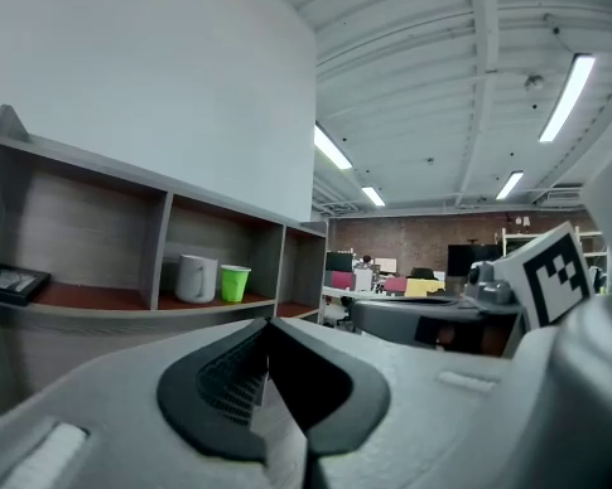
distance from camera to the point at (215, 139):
45.2cm
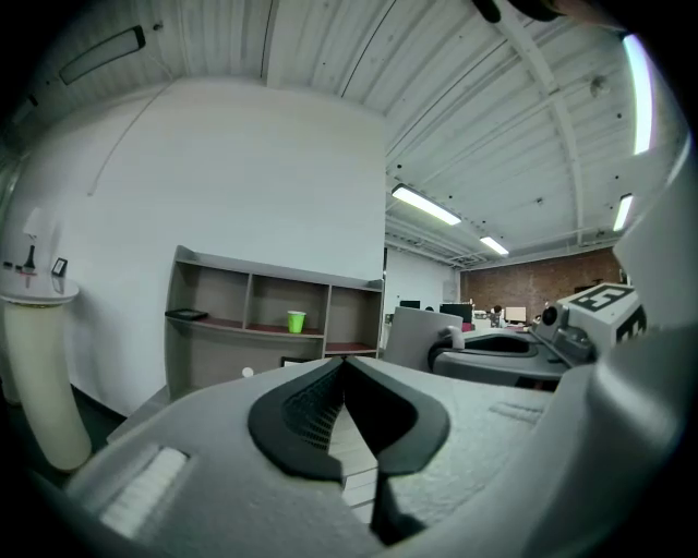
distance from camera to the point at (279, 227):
73.9cm
